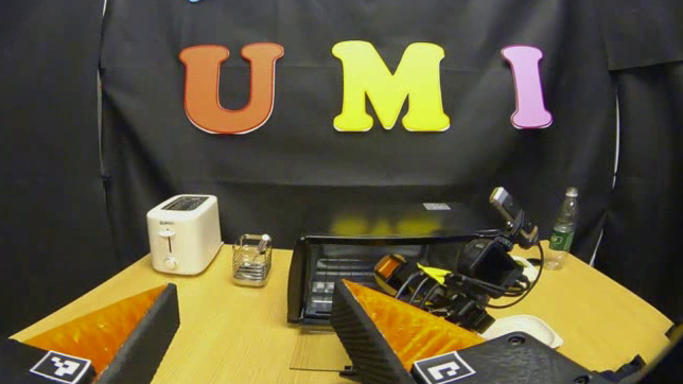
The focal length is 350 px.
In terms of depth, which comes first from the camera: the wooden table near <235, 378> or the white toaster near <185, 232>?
wooden table

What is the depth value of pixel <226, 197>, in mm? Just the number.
896

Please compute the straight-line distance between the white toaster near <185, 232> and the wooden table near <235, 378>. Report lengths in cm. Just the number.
34.7

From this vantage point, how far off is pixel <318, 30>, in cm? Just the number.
84.6

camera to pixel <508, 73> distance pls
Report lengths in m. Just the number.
0.888

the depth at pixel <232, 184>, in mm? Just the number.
891

